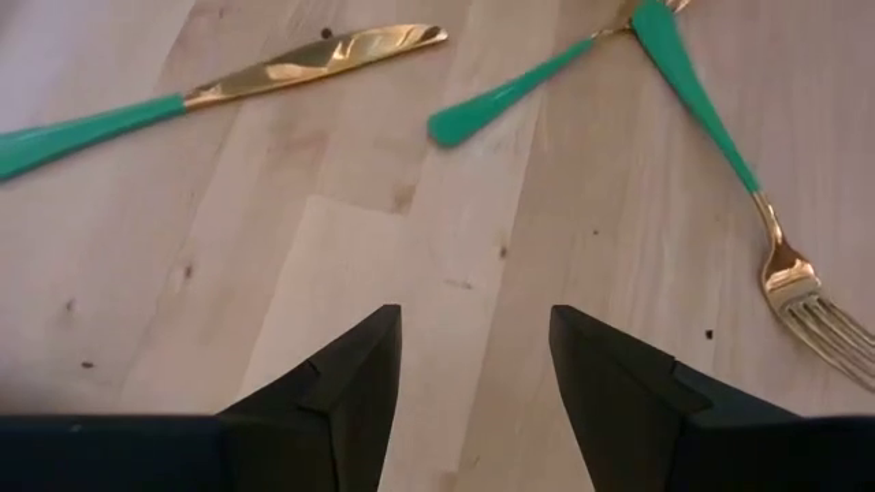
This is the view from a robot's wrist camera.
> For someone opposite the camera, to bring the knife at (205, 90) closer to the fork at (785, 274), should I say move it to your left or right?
left
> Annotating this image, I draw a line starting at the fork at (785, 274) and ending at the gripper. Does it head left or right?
left
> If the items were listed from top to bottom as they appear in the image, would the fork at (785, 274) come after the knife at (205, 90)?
yes
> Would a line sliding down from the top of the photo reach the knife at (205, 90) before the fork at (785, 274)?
yes
